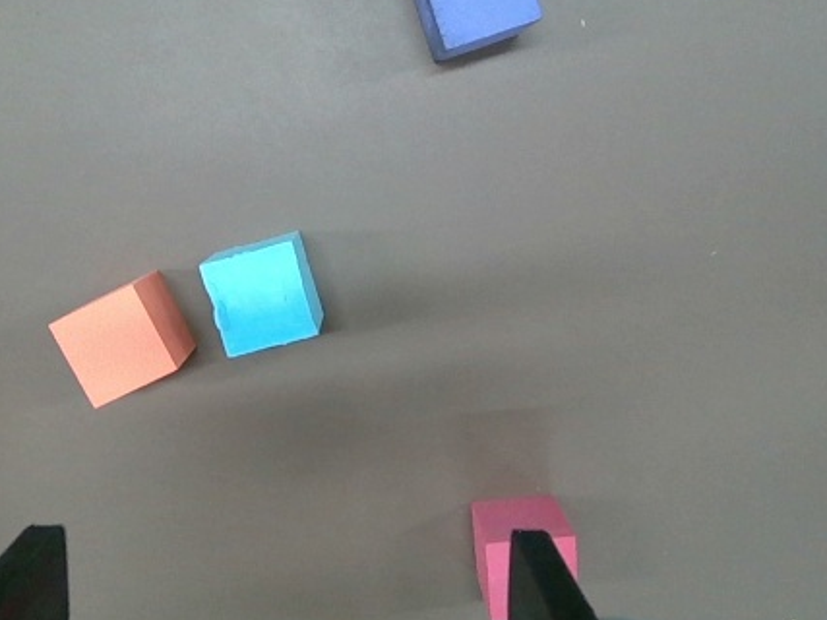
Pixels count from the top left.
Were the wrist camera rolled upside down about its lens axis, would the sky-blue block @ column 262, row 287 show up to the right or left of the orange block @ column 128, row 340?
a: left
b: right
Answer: a
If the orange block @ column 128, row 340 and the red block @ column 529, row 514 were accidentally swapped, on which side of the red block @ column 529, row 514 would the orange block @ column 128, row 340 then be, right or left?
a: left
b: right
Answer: b
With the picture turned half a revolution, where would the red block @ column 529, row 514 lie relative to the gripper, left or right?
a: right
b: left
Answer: b
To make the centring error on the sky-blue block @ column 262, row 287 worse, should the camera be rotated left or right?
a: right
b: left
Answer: a
